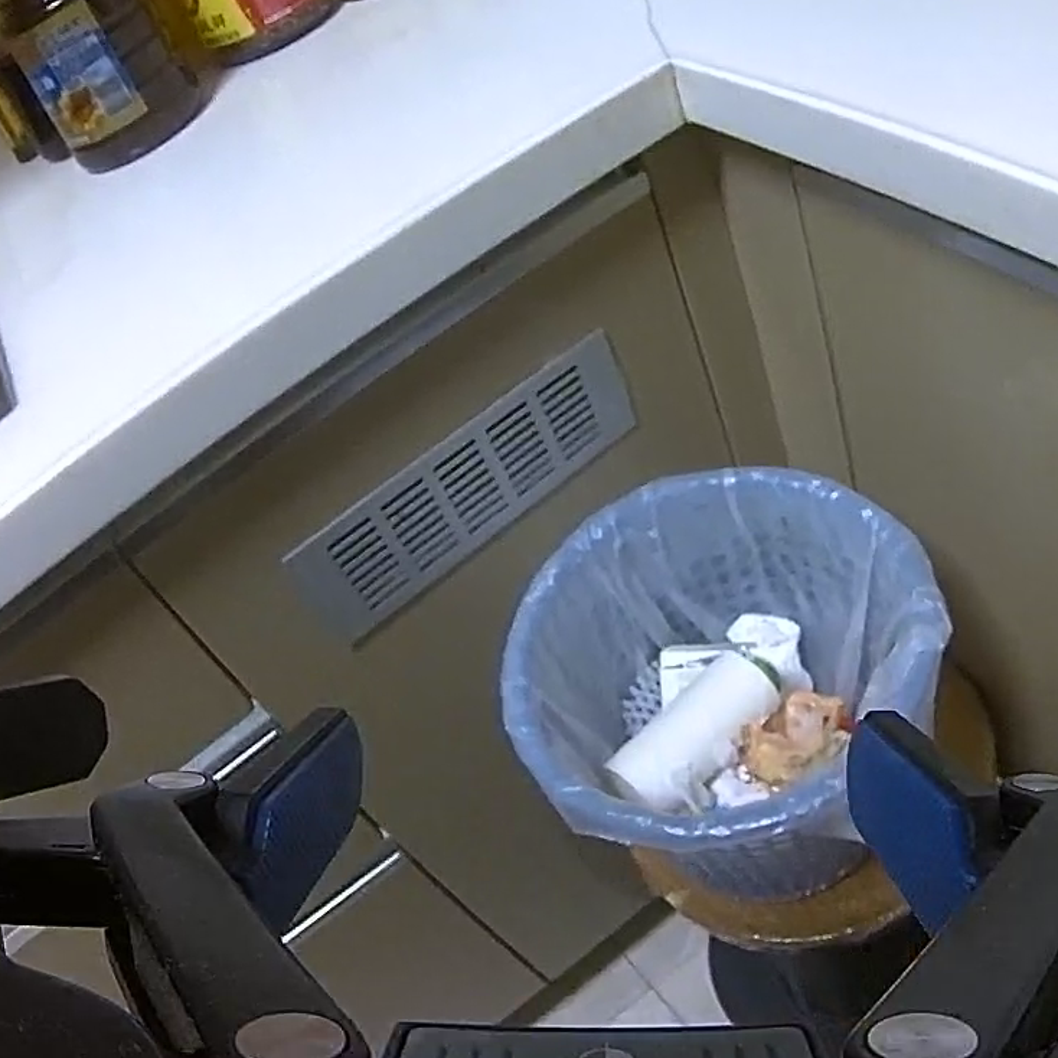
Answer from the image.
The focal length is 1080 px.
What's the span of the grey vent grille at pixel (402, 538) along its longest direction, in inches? 8.9 in.
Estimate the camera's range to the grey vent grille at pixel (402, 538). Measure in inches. 23.9 in.
